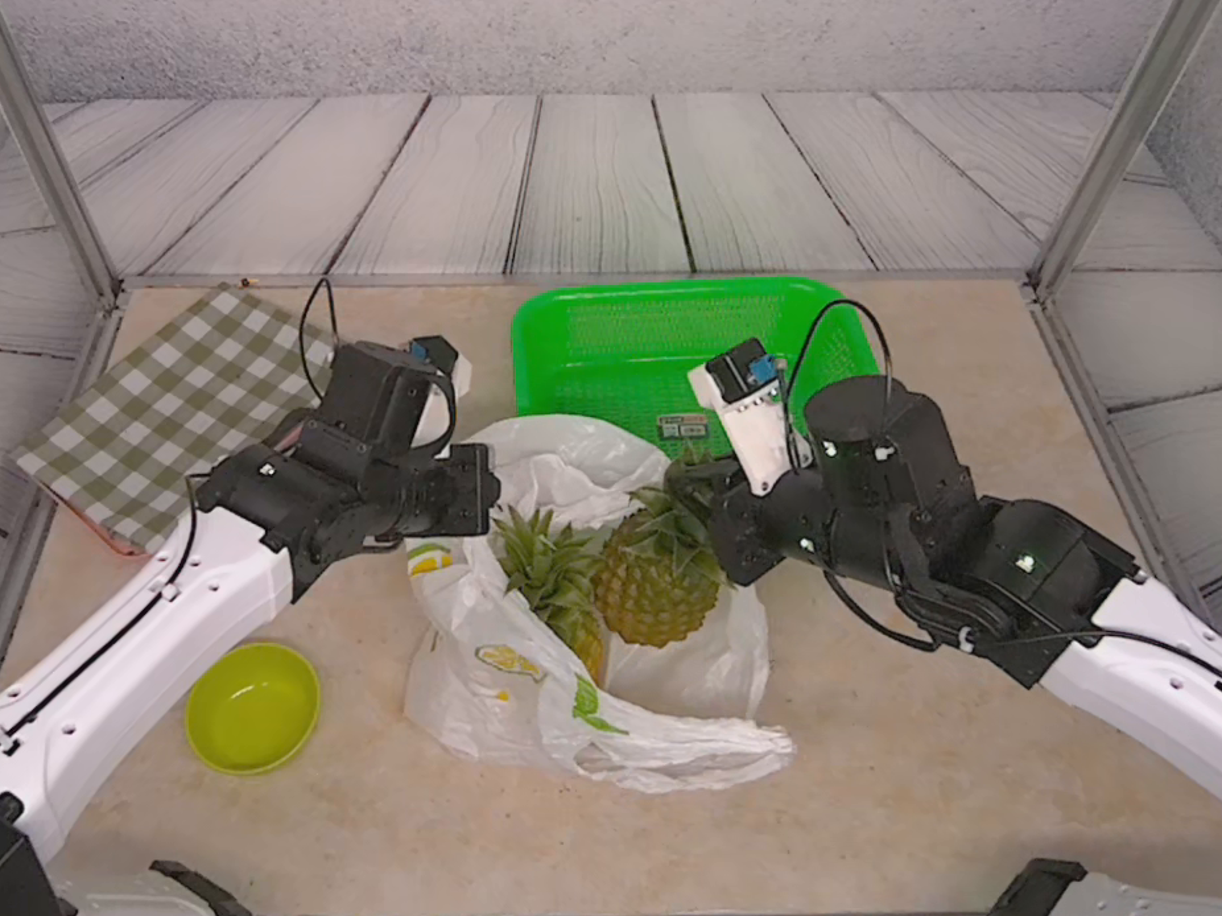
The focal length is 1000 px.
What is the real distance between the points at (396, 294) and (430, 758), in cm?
56.7
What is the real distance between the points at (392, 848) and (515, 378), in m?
0.44
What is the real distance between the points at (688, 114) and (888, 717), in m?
0.64
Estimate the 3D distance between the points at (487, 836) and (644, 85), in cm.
75.1
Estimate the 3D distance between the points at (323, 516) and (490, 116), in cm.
65.0
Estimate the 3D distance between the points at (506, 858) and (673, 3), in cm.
80.5
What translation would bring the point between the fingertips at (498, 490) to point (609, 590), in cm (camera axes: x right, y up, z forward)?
8.8, -7.6, -2.1
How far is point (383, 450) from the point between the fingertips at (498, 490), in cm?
19.6
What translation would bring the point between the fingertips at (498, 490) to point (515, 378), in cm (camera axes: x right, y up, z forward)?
1.2, 8.5, 21.1
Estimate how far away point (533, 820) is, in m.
0.83
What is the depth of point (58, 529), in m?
1.02
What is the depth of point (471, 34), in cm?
103.1
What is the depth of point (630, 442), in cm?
87.4
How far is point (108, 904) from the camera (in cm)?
54.6
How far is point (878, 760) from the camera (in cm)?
86.3
